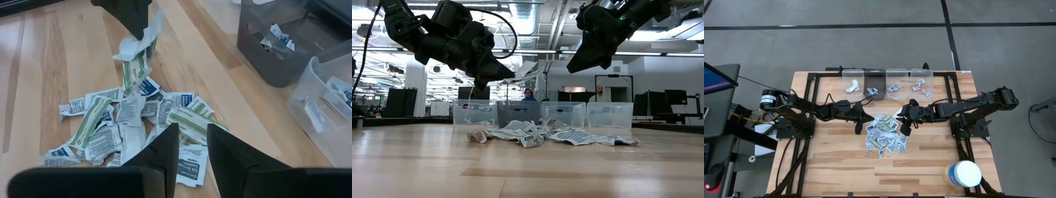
> Need depth of point (320,38) from the camera. [mm]
320
> Of point (78,138) and point (54,93), which sits deeper in the scene?
point (54,93)
> Find the real distance, not the image one, between point (61,52) and point (28,139). [mm]
180
> Farther one, point (61,52) or point (28,139)?
point (61,52)
> Depth to point (183,65), please. [mm]
313
> Can you tell how far point (330,13) is from the camera? [mm]
322
> Please give distance of point (54,93) from point (183,65). [mm]
228
